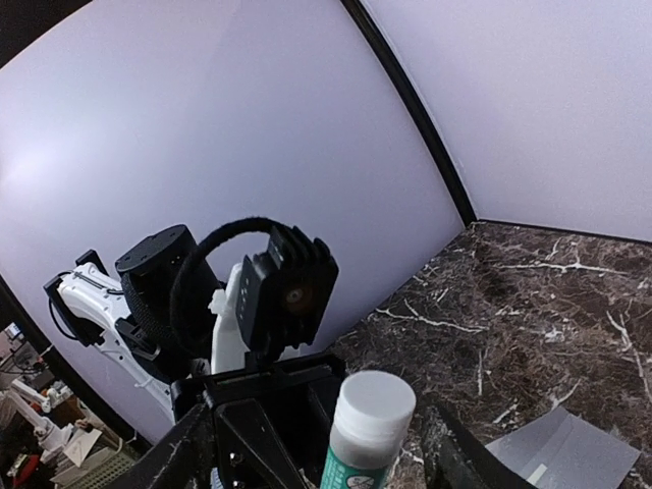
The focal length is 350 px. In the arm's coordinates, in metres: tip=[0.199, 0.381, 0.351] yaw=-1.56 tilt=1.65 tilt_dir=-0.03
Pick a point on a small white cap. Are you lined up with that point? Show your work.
Small white cap: pixel (377, 401)
Going straight down, the gripper lands at: (337, 443)
Gap right in the image: about 0.017 m
Gap up in the image: about 0.004 m
Image right, in the arm's axes = (cos(yaw), sin(yaw)) = (cos(-1.56), sin(-1.56)) = (0.011, -1.000)
Image up, in the arm's axes = (-sin(yaw), cos(yaw)) = (1.000, 0.011)
Move = gap right * image right + gap up * image up = 0.017 * (0.011, -1.000) + 0.004 * (1.000, 0.011) = (0.004, -0.017) m
Goal = tip + move = (0.199, 0.381) + (0.004, -0.017) = (0.203, 0.364) m
Length of the move = sqrt(0.004^2 + (-0.017)^2) = 0.017 m
Lined up (within 0.02 m)? 0.017 < 0.02, so yes
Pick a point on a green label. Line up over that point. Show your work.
Green label: pixel (340, 476)
Going straight down, the gripper lands at: (337, 443)
Gap right in the image: about -0.006 m
Gap up in the image: about -0.004 m
Image right, in the arm's axes = (cos(yaw), sin(yaw)) = (cos(-1.56), sin(-1.56)) = (0.011, -1.000)
Image up, in the arm's axes = (-sin(yaw), cos(yaw)) = (1.000, 0.011)
Move = gap right * image right + gap up * image up = -0.006 * (0.011, -1.000) + (-0.004) * (1.000, 0.011) = (-0.004, 0.006) m
Goal = tip + move = (0.199, 0.381) + (-0.004, 0.006) = (0.195, 0.387) m
Length of the move = sqrt((-0.004)^2 + 0.006^2) = 0.007 m
Lined up already (within 0.02 m)? 0.007 < 0.02, so yes
